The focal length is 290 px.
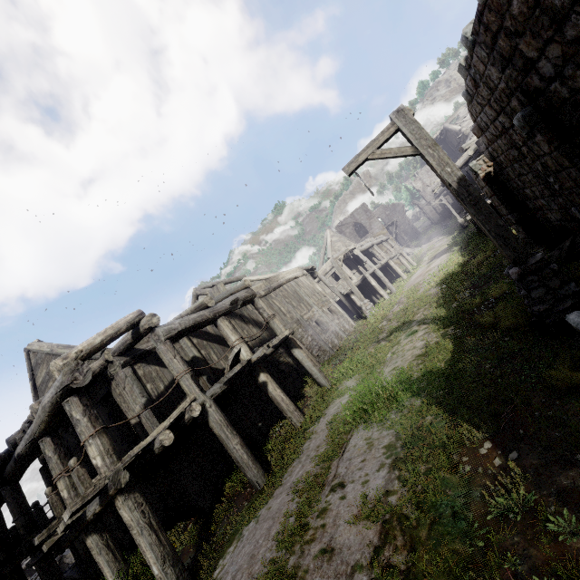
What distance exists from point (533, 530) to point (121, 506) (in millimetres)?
6248

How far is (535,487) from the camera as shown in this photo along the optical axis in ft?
9.79

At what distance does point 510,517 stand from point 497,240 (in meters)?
4.11

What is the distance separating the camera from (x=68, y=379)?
5805 mm

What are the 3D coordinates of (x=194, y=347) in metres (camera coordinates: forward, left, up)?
(10.92, 3.60, -2.17)

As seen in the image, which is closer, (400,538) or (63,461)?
(400,538)

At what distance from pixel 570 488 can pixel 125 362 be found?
1006 cm

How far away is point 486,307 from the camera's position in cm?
789

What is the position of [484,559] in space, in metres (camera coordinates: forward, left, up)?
(2.60, -1.75, -2.42)

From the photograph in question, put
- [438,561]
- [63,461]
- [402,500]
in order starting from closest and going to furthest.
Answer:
[438,561] < [402,500] < [63,461]

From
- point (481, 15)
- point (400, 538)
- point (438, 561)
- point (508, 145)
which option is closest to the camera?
point (438, 561)

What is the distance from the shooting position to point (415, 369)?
6.81 meters

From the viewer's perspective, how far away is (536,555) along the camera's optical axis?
8.17ft

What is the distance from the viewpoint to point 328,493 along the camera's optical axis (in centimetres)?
484

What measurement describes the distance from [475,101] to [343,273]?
12.7 meters

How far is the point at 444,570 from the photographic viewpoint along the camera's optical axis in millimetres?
2736

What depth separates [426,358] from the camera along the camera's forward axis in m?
6.84

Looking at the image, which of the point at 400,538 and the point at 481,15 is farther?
the point at 481,15

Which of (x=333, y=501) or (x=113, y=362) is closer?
(x=333, y=501)

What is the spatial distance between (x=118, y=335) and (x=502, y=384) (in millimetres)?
8350

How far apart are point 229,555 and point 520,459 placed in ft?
16.1

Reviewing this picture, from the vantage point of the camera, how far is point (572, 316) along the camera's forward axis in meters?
3.80

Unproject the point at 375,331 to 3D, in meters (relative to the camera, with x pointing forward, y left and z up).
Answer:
(12.79, -3.78, -1.82)
